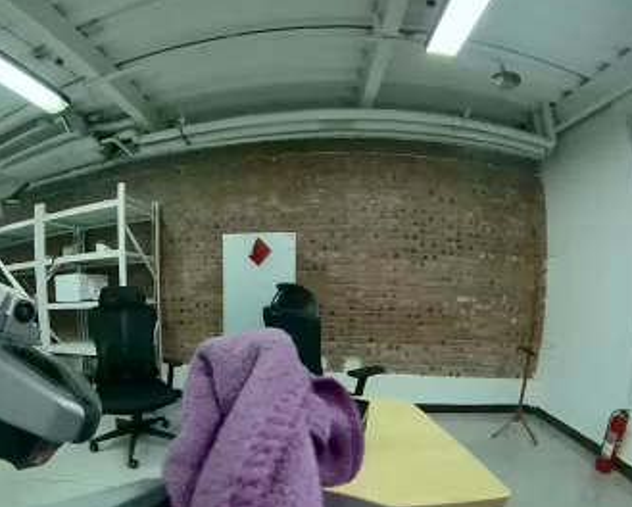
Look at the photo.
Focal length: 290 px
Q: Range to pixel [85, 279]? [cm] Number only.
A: 190.5
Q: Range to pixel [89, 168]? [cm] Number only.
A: 243.1
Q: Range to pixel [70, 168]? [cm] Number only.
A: 238.8
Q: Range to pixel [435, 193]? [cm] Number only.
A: 270.7
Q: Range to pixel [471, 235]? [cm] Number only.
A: 268.5
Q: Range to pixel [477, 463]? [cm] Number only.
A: 56.2
